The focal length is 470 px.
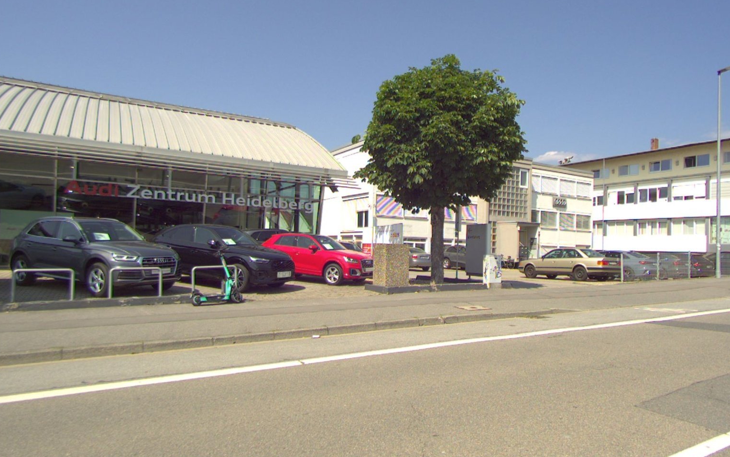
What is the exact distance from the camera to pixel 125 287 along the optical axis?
11.2 m

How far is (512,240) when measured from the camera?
36.9m

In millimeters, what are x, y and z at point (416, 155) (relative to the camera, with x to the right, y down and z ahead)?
(1426, -1934, 13031)

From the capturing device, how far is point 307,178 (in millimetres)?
19808

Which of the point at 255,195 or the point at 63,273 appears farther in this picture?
the point at 255,195

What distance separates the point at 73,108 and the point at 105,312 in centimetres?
1324

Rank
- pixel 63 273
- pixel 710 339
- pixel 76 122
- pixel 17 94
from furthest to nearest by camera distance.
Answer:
pixel 17 94 → pixel 76 122 → pixel 63 273 → pixel 710 339

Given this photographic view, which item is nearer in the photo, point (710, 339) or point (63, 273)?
point (710, 339)

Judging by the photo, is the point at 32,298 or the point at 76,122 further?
the point at 76,122

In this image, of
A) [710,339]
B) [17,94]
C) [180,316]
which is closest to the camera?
[710,339]

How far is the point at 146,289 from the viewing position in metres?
10.9

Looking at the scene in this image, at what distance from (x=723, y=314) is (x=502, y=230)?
91.2 feet

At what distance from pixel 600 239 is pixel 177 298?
54.3m

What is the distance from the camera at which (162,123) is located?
64.8ft

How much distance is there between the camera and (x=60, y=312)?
27.5ft

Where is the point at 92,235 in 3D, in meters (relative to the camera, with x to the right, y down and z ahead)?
(-6.22, 0.15, 10.72)

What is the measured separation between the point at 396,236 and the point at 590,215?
47923 millimetres

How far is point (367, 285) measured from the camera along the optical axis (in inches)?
533

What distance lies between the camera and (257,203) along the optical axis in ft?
60.8

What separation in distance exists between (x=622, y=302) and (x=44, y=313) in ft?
44.7

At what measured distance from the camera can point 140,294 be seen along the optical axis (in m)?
9.73

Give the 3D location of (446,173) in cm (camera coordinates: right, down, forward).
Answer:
(240, -155, 1387)

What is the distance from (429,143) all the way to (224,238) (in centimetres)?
616
